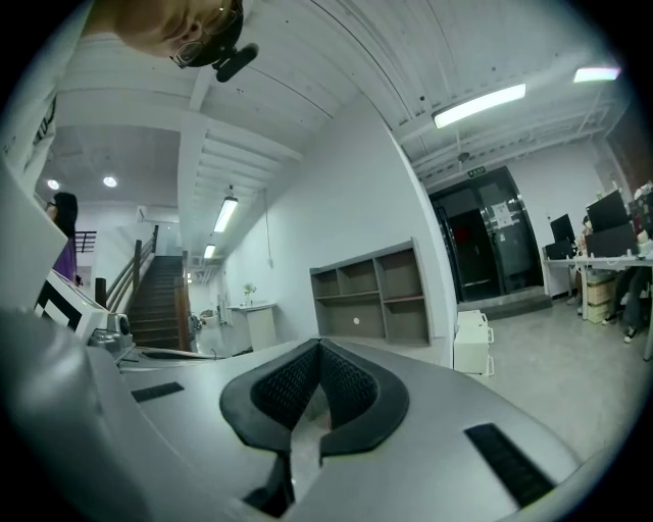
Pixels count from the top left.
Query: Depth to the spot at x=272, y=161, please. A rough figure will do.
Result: About 180 cm
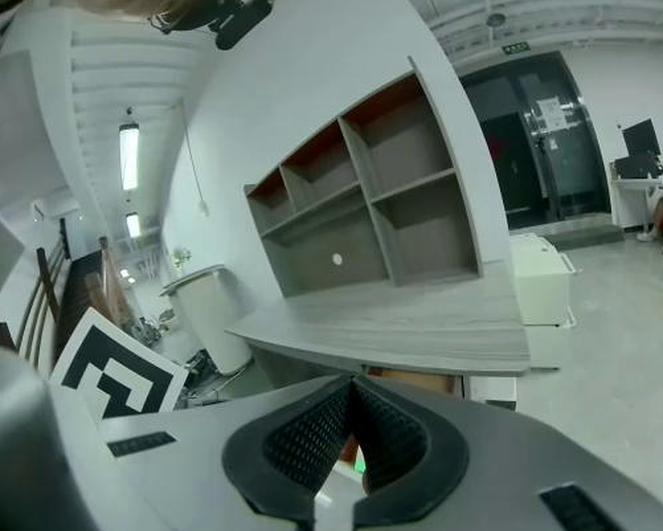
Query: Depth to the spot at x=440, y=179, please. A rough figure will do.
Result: About 45 cm
